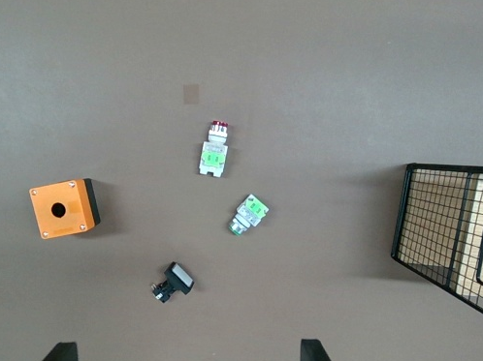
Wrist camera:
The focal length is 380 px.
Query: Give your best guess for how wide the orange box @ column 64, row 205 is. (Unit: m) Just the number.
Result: 0.089
